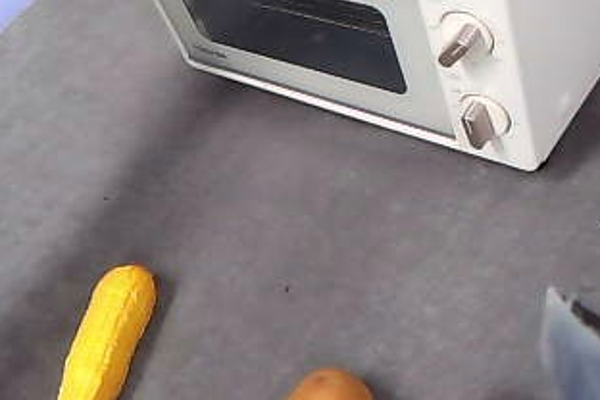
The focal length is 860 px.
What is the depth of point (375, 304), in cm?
61.7
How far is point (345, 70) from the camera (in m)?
0.67
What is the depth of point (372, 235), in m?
0.66
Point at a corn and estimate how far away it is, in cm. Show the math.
Pixel: (112, 325)
Edge pixels: (73, 339), (129, 361)
Size in the image = sqrt((129 - 73)^2 + (361 - 339)^2) = 60 px
Actual size: about 4.4 cm
Distance = focal length * actual size / size in the image = 860 * 4.4 / 60 = 63.1 cm
